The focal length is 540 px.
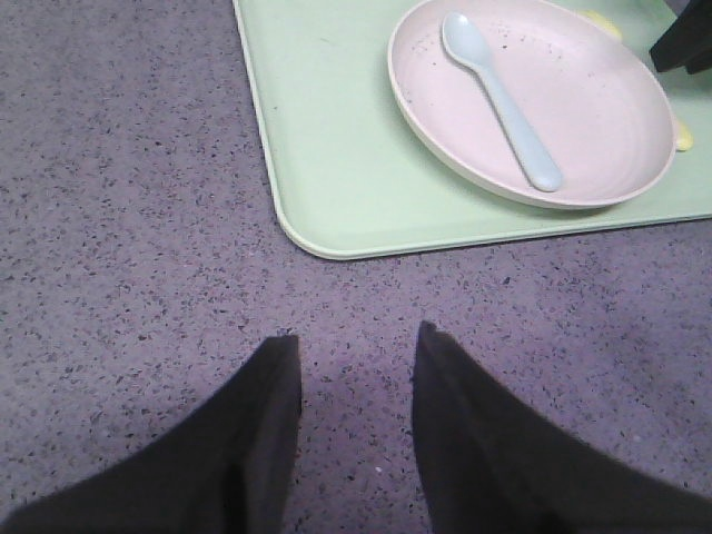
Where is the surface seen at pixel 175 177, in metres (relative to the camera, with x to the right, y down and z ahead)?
(-0.101, -0.036, 0.303)

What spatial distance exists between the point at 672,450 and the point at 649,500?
0.259 m

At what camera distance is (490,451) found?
0.239 feet

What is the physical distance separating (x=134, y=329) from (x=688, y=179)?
36.5cm

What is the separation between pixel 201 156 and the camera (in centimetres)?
31.4

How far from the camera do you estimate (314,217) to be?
304 mm

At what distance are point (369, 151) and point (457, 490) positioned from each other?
10.70 inches

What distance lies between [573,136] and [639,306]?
0.126 m

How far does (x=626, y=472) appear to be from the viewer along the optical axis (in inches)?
2.62

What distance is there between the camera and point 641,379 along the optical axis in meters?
0.292

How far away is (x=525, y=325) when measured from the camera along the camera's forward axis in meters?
0.296

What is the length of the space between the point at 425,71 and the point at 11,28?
0.870 feet

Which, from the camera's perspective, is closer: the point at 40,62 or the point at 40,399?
the point at 40,399

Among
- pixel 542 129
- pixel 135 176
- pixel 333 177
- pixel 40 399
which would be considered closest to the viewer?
pixel 40 399

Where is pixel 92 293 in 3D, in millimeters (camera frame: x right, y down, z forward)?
(-125, 24, 260)

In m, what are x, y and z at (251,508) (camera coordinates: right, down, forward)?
(-0.015, 0.038, 0.078)

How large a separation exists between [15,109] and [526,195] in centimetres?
28.9

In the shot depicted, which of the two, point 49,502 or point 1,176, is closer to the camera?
point 49,502

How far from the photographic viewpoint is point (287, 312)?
27.3cm

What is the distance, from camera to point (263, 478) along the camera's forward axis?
3.30 inches

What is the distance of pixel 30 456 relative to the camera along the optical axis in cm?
21.9

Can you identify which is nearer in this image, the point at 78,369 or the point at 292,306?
the point at 78,369

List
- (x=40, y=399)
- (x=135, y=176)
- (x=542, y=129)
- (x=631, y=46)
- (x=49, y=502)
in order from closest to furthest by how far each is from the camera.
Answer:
1. (x=49, y=502)
2. (x=40, y=399)
3. (x=135, y=176)
4. (x=542, y=129)
5. (x=631, y=46)
